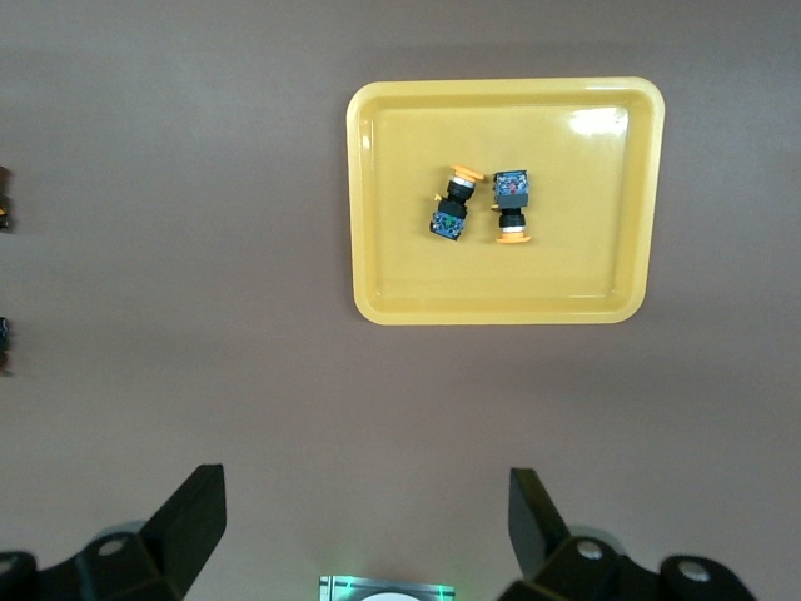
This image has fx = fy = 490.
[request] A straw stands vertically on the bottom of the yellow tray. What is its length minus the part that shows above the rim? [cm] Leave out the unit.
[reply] 2.4
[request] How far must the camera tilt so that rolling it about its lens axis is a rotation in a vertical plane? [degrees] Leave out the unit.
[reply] 76
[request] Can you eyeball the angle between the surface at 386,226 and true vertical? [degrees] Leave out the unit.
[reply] 89
